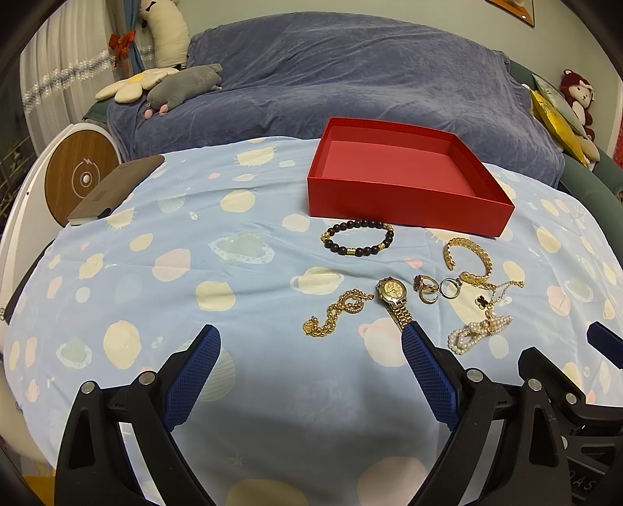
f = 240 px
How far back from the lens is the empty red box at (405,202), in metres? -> 0.227
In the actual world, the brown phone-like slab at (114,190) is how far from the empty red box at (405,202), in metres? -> 0.476
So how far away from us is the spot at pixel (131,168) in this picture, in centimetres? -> 37.6
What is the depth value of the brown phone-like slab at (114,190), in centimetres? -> 32.0
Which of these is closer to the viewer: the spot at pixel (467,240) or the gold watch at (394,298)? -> gold watch at (394,298)
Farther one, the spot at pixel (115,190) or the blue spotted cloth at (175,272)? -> spot at pixel (115,190)
